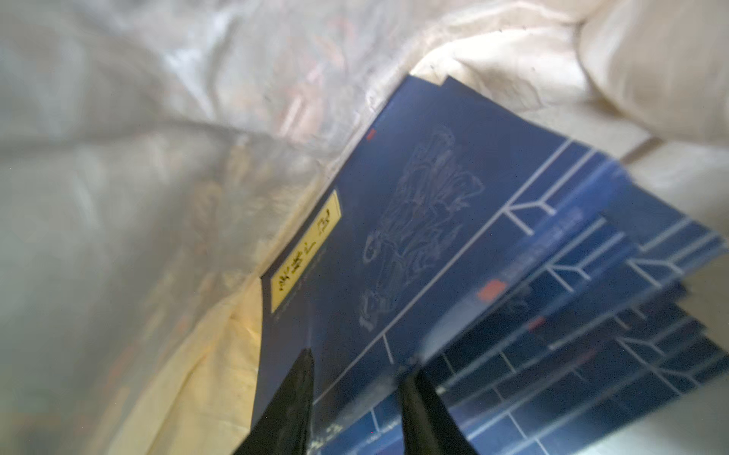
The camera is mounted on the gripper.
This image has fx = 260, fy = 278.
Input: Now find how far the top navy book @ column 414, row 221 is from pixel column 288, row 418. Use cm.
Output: 6.7 cm.
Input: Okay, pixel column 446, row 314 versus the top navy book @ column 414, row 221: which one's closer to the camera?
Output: Pixel column 446, row 314.
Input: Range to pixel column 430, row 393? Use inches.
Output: 2.9 in.
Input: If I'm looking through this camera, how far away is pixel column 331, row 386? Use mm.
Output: 91 mm.
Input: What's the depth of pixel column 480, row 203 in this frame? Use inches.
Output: 2.9 in.
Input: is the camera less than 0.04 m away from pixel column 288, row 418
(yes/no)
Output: No.
